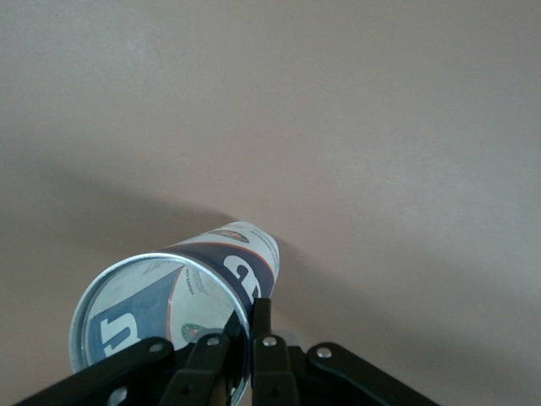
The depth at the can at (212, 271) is 14.5 cm.
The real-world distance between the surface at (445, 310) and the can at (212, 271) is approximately 36.1 cm.
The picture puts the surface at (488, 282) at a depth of 39.5 cm.
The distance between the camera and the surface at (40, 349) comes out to 38.8 cm.
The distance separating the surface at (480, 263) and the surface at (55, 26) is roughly 54.7 cm.
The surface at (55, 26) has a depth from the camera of 34.3 cm.
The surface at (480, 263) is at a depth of 39.1 cm.
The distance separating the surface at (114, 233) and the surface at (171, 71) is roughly 19.1 cm.
